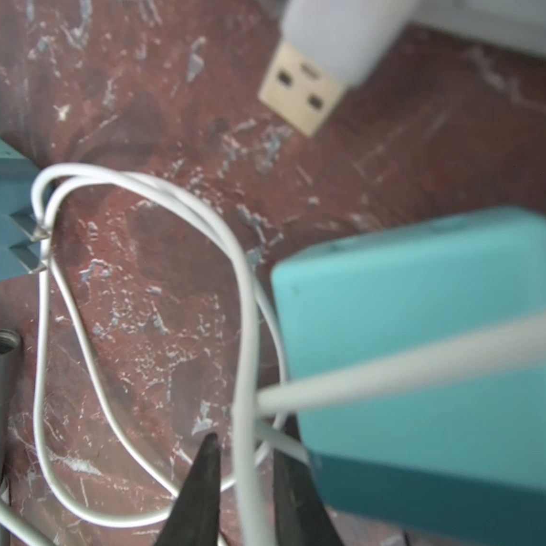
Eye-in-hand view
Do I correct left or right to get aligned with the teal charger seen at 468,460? right
